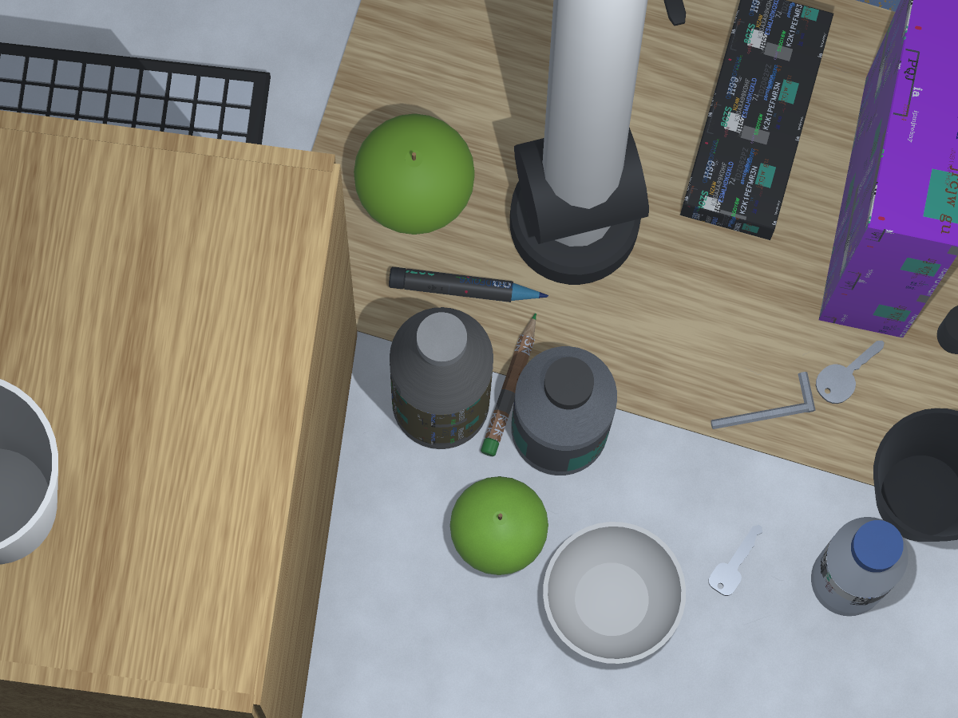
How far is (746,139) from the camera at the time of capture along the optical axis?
6.724 feet

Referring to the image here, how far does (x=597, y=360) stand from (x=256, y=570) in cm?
39.6

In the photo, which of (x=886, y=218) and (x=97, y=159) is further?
(x=886, y=218)

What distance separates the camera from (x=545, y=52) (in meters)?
2.091

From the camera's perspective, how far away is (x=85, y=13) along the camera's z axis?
6.870 ft

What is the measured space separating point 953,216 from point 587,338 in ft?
1.025

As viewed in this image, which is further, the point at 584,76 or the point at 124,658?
the point at 584,76

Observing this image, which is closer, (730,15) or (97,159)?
(97,159)

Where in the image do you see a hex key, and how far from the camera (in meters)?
[773,412], 2.034 meters

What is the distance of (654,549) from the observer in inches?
78.67

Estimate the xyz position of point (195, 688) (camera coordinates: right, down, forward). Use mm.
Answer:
(-144, 167, 1593)

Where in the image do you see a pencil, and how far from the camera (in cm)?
(508, 390), 203.0 cm

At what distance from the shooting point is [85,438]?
162.1 cm

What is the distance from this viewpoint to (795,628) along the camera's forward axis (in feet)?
6.600

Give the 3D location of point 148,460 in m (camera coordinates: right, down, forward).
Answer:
(-0.171, 0.053, 1.619)

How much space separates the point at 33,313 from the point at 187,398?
0.305 feet

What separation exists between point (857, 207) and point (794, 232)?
0.465 feet

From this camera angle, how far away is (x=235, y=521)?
161.2 cm

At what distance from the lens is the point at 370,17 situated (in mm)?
2094
